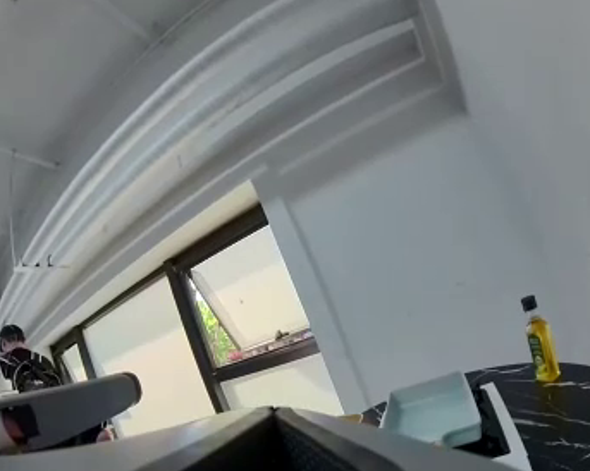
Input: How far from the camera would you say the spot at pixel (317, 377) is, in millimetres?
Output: 1452
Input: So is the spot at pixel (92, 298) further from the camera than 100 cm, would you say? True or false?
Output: true
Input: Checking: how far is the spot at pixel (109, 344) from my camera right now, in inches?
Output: 86.2
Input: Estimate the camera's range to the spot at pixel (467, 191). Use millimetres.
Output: 1020
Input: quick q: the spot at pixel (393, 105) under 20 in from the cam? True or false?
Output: false
